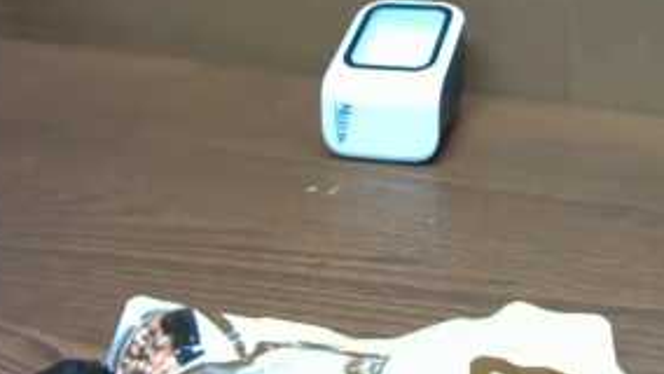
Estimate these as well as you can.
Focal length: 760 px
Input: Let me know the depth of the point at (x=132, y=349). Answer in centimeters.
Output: 36.1 centimeters.
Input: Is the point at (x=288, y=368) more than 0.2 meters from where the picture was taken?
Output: Yes.
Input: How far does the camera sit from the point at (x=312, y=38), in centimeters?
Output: 74.3 centimeters.
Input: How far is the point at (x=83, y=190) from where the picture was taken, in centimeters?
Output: 57.7 centimeters.
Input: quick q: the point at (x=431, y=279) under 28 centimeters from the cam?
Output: No.
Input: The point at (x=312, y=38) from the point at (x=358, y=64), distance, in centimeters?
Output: 19.0 centimeters.
